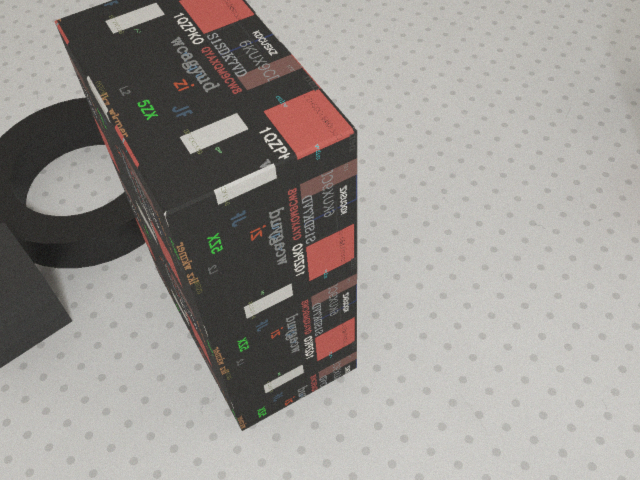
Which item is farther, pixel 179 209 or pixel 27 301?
pixel 27 301

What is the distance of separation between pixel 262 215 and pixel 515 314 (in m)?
0.193

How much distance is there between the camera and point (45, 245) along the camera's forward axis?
379 millimetres

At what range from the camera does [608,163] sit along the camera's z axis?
0.425 m

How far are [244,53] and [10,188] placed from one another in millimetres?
223

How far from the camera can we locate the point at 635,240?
39.2cm

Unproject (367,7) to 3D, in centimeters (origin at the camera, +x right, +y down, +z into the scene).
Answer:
(3.5, -17.2, 52.4)

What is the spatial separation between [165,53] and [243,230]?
69 millimetres

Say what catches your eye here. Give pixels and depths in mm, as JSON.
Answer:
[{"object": "box", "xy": [231, 187], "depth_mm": 207}]

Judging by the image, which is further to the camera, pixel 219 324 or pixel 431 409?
pixel 431 409

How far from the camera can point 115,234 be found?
15.13 inches

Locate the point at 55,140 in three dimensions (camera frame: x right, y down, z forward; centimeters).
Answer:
(-16.3, -6.1, 43.7)

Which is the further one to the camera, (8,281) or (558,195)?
(558,195)

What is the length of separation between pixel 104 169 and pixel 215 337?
0.216m

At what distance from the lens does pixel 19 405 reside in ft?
1.146

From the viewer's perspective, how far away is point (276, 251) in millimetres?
243

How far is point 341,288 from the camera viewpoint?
28.5 centimetres

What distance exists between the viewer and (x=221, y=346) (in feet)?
0.883
